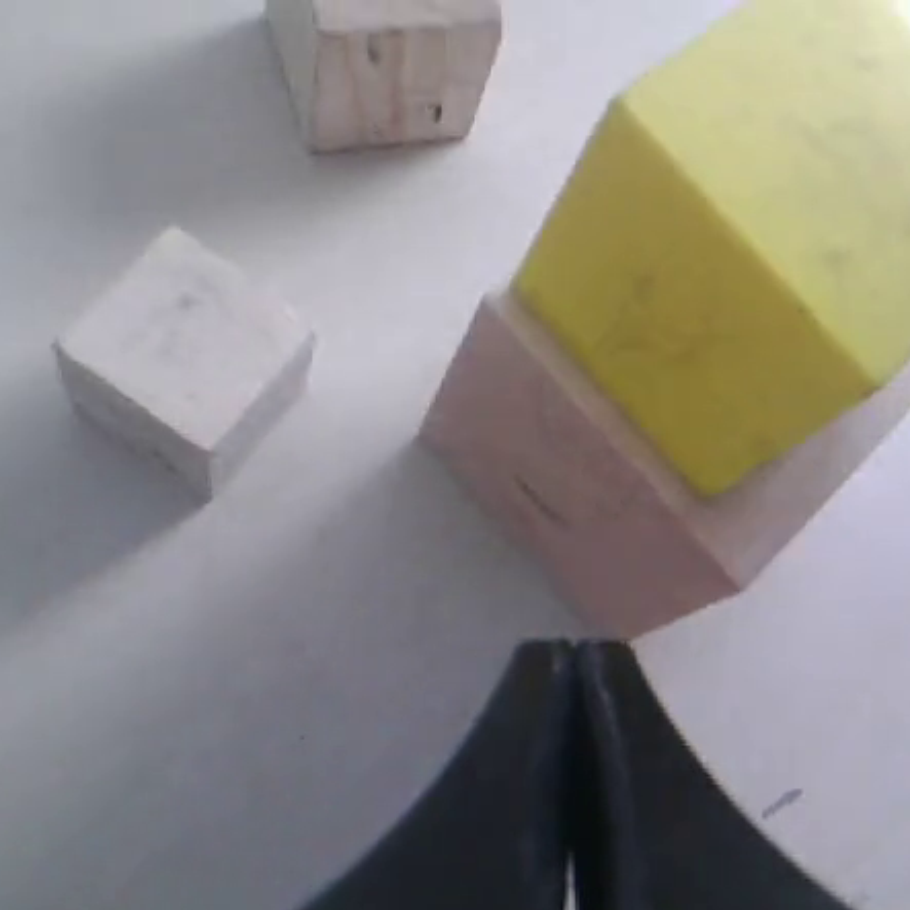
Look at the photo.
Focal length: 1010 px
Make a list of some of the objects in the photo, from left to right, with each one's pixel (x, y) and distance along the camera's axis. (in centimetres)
1. white wooden block: [183, 360], 22.2 cm
2. white wooden block: [358, 72], 26.3 cm

